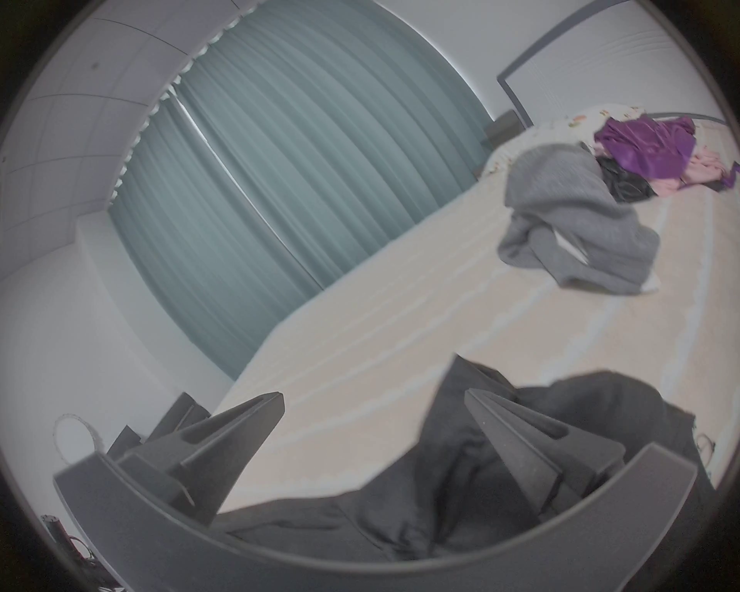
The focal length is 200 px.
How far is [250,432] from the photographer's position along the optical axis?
0.200ft

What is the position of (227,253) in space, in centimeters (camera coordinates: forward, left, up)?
(134.6, 111.0, 33.6)

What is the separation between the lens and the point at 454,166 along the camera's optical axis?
112.9 cm

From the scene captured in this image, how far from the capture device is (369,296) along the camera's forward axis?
0.521 meters

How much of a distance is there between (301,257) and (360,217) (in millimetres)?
489

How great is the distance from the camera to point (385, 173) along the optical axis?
113.5cm

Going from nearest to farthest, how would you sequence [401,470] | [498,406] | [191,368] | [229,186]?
[498,406] < [401,470] < [229,186] < [191,368]

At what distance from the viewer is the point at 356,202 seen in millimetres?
1206

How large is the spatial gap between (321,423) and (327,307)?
52.6cm

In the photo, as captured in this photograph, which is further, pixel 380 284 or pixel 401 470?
pixel 380 284

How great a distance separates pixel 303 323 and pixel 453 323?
648 millimetres

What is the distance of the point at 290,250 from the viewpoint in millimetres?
1323

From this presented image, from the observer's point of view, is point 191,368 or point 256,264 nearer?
point 256,264

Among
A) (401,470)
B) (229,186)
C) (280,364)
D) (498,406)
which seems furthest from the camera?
(229,186)

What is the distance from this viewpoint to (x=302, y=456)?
0.198 m

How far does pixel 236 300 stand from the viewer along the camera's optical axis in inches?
59.97

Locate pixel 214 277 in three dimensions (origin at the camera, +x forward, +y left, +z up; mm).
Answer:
(1436, 1322, 159)

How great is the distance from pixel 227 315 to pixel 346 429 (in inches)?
74.32

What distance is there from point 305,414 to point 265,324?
1.549 m

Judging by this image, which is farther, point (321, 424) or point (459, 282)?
point (459, 282)

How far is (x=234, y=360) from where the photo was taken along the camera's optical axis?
1829 millimetres

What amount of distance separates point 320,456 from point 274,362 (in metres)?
0.491

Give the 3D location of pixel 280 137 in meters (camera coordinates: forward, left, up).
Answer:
(1.030, 0.589, 1.038)
